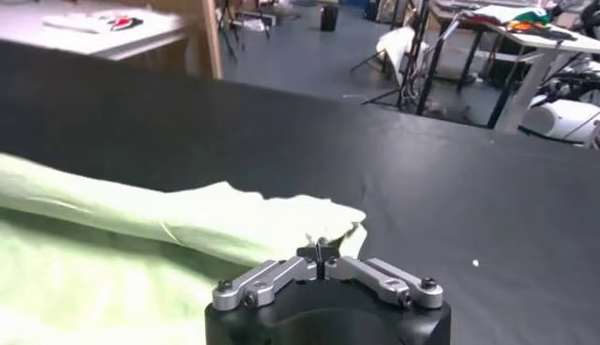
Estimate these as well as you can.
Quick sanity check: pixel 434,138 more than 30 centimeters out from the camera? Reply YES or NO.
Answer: YES
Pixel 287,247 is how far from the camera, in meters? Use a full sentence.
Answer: The camera sees pixel 287,247 at a depth of 0.245 meters.
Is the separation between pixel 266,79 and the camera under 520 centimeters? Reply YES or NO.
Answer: YES
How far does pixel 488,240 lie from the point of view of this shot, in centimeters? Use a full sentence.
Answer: In this image, the depth of pixel 488,240 is roughly 31.2 centimeters.
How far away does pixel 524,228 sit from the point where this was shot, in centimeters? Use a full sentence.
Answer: From where the picture was taken, pixel 524,228 is about 32.8 centimeters away.
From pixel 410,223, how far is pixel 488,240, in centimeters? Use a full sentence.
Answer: In the real scene, pixel 410,223 and pixel 488,240 are separated by 7.9 centimeters, point to point.
